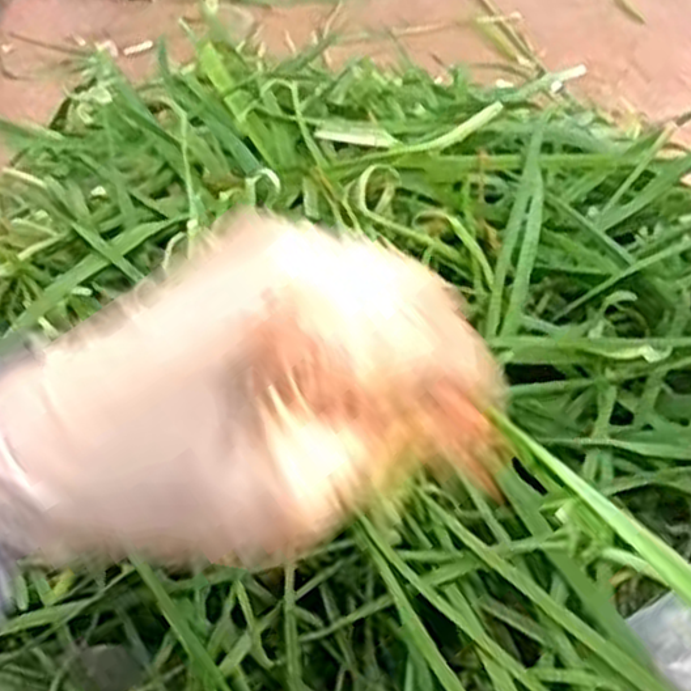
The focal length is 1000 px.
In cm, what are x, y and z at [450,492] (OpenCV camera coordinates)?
(4.5, 6.3, 43.0)

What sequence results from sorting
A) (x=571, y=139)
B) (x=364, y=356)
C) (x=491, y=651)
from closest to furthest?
(x=364, y=356) → (x=491, y=651) → (x=571, y=139)

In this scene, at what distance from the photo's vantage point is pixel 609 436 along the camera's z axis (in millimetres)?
449

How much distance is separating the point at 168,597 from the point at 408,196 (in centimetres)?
21.1

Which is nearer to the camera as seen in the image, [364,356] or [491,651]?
[364,356]

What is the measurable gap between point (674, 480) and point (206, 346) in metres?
0.294

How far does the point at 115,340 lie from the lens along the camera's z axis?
221mm

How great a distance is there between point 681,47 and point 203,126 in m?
0.744

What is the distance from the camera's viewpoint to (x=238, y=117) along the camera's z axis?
472 mm

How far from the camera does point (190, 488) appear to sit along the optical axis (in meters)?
0.204

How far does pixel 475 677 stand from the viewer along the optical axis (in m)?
0.436

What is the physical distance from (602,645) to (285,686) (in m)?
0.141

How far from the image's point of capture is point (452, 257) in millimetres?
464

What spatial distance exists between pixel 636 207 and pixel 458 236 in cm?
12.5

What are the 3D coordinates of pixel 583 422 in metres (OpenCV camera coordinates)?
(0.108, 0.035, 0.461)

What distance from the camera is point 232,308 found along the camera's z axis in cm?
20.3

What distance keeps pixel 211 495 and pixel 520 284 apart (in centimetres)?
27.1

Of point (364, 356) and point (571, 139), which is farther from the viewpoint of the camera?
point (571, 139)

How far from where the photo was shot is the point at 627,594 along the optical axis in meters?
0.440

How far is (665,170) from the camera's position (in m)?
0.535

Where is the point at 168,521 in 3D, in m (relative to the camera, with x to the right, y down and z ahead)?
(-0.037, 0.037, 0.209)

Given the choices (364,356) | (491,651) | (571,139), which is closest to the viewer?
(364,356)
